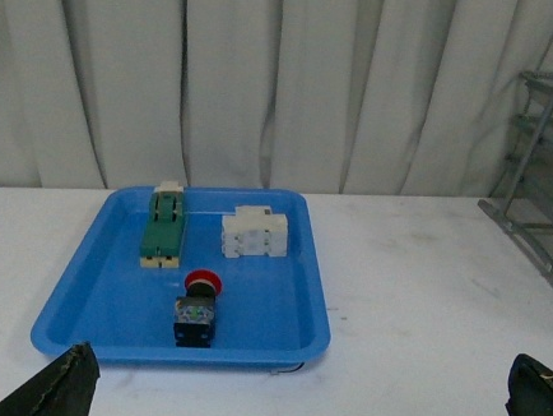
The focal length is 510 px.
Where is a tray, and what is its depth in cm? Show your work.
Pixel: (97, 326)
Edge pixels: (65, 271), (321, 283)
Span in pixels = √((321 − 65)² + (283 − 271)²) = 256 px
True span ≈ 26.5 cm
Depth = focal length × true span ÷ span in pixels = 510 × 26.5 ÷ 256 = 52.8 cm
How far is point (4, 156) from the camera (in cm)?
72.4
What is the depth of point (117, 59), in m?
0.642
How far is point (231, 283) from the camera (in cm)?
57.0
